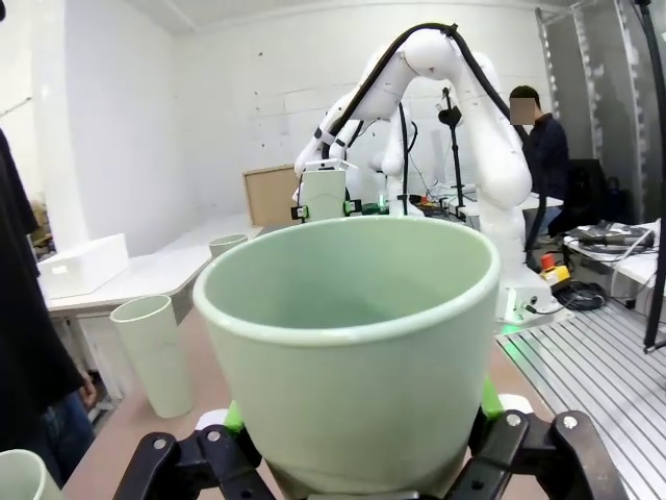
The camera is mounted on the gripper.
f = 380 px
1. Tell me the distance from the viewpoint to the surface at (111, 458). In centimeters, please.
Roughly 38.2 cm.
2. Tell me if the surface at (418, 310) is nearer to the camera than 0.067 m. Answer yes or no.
No
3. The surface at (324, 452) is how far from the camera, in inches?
Approximately 3.0 in.
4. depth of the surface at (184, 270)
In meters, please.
Somewhere near 1.330 m.
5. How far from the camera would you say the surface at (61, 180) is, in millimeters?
I'd estimate 1661 mm.
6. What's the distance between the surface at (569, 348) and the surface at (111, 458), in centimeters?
Just about 87.1 cm.
